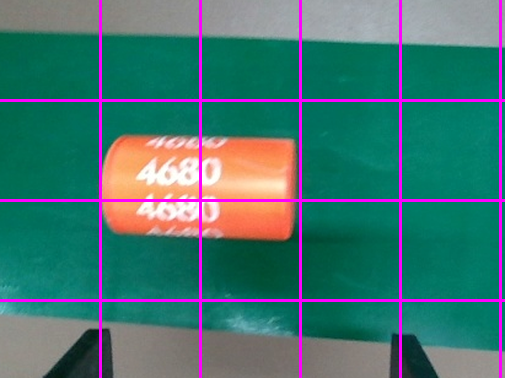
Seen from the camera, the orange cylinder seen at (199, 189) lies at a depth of 0.098 metres.
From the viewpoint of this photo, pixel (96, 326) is 0.337 metres away.
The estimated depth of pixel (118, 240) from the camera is 0.252 metres.
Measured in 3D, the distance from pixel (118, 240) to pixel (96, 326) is 0.116 metres.
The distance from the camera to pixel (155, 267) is 0.249 metres.
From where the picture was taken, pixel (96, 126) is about 0.248 metres away.
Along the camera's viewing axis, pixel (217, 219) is 0.100 metres out.
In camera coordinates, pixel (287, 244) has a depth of 0.239 metres.
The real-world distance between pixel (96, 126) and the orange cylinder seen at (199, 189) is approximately 0.168 metres.
